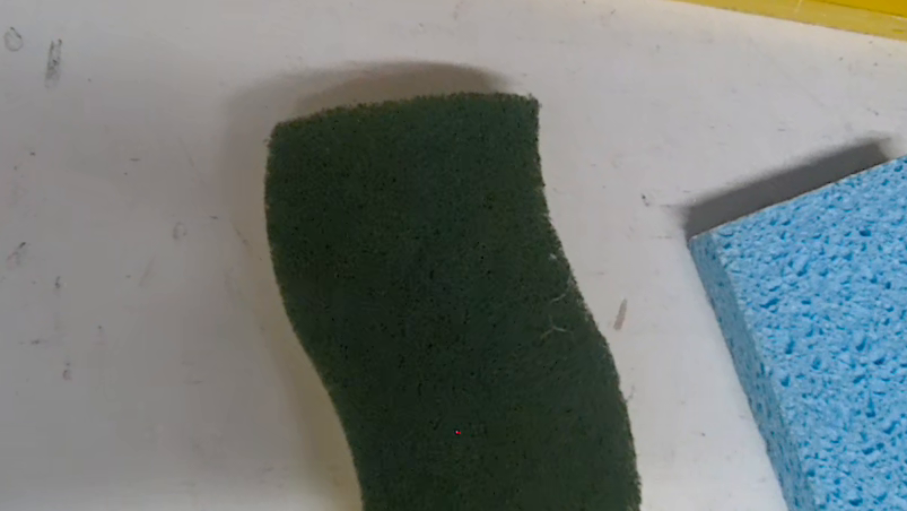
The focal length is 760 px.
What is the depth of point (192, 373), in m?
0.185
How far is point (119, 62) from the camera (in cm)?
19.3
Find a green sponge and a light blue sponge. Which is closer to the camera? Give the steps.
Green sponge: at (443, 322), depth ~ 17.5 cm
Light blue sponge: at (880, 379), depth ~ 20.7 cm
Comparison: 17.5 < 20.7
Closer: green sponge
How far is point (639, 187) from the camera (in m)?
0.218
